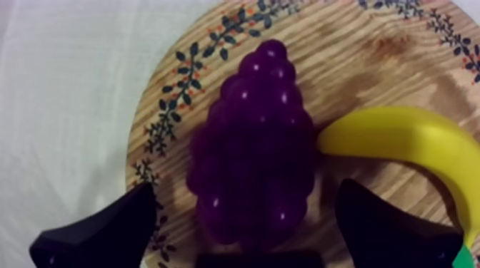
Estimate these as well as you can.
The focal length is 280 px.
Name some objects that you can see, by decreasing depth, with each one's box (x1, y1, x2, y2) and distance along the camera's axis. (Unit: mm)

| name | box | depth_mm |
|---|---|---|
| round wooden plate | [126, 0, 480, 268] | 164 |
| purple toy grapes | [186, 40, 315, 251] | 135 |
| yellow toy banana | [317, 107, 480, 248] | 126 |

